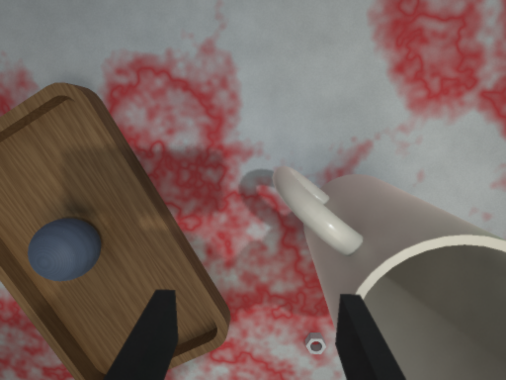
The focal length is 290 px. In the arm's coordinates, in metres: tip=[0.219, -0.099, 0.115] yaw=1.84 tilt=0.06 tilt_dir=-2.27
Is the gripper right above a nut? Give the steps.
Nut: pixel (315, 347)
Spot straight below the gripper: (264, 212)
Error right in the picture ~ 0.040 m
Error up in the picture ~ -0.102 m
Picture right, in the arm's axes = (cos(yaw), sin(yaw)) = (cos(1.84), sin(1.84)) = (-0.266, 0.964)
Picture up, in the arm's axes = (-sin(yaw), cos(yaw)) = (-0.964, -0.266)
Move = error right * picture right + error up * picture up = 0.040 * (-0.266, 0.964) + (-0.102) * (-0.964, -0.266) = (0.088, 0.066) m
New position = tip + move = (0.219, -0.099) + (0.088, 0.066) = (0.307, -0.033) m
Distance to move = sqrt(0.088**2 + 0.066**2) = 0.110 m
Lined up (within 0.02 m)? 0.110 >= 0.02, so no
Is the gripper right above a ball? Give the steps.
Ball: pixel (64, 249)
Spot straight below the gripper: (264, 212)
Error right in the picture ~ -0.116 m
Error up in the picture ~ -0.015 m
Picture right, in the arm's axes = (cos(yaw), sin(yaw)) = (cos(1.84), sin(1.84)) = (-0.266, 0.964)
Picture up, in the arm's axes = (-sin(yaw), cos(yaw)) = (-0.964, -0.266)
Move = error right * picture right + error up * picture up = -0.116 * (-0.266, 0.964) + (-0.015) * (-0.964, -0.266) = (0.045, -0.108) m
New position = tip + move = (0.219, -0.099) + (0.045, -0.108) = (0.264, -0.207) m
Distance to move = sqrt(0.045**2 + (-0.108)**2) = 0.117 m
Lined up (within 0.02 m)? 0.117 >= 0.02, so no
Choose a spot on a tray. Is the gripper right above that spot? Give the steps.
Tray: pixel (132, 255)
Spot straight below the gripper: (264, 212)
Error right in the picture ~ -0.094 m
Error up in the picture ~ -0.034 m
Picture right, in the arm's axes = (cos(yaw), sin(yaw)) = (cos(1.84), sin(1.84)) = (-0.266, 0.964)
Picture up, in the arm's axes = (-sin(yaw), cos(yaw)) = (-0.964, -0.266)
Move = error right * picture right + error up * picture up = -0.094 * (-0.266, 0.964) + (-0.034) * (-0.964, -0.266) = (0.058, -0.082) m
New position = tip + move = (0.219, -0.099) + (0.058, -0.082) = (0.277, -0.181) m
Distance to move = sqrt(0.058**2 + (-0.082)**2) = 0.100 m
Lined up (within 0.02 m)? 0.100 >= 0.02, so no
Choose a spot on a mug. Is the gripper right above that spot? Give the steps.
Mug: pixel (420, 295)
Spot straight below the gripper: (264, 212)
Error right in the picture ~ 0.083 m
Error up in the picture ~ -0.028 m
Picture right, in the arm's axes = (cos(yaw), sin(yaw)) = (cos(1.84), sin(1.84)) = (-0.266, 0.964)
Picture up, in the arm's axes = (-sin(yaw), cos(yaw)) = (-0.964, -0.266)
Move = error right * picture right + error up * picture up = 0.083 * (-0.266, 0.964) + (-0.028) * (-0.964, -0.266) = (0.005, 0.087) m
New position = tip + move = (0.219, -0.099) + (0.005, 0.087) = (0.224, -0.012) m
Distance to move = sqrt(0.005**2 + 0.087**2) = 0.087 m
Lined up (within 0.02 m)? 0.087 >= 0.02, so no
